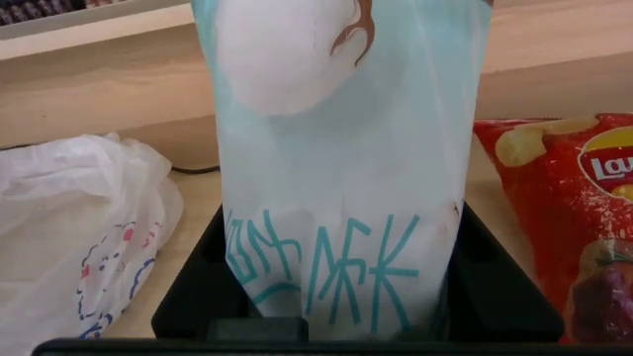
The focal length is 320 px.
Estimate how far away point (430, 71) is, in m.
0.065
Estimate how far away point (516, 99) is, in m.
0.413
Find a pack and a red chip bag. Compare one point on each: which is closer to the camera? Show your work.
Pack: at (341, 168), depth: about 6.8 cm
Red chip bag: at (569, 218), depth: about 19.9 cm
Depths: 6.8 < 19.9
Closer: pack
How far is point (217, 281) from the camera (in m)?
0.077
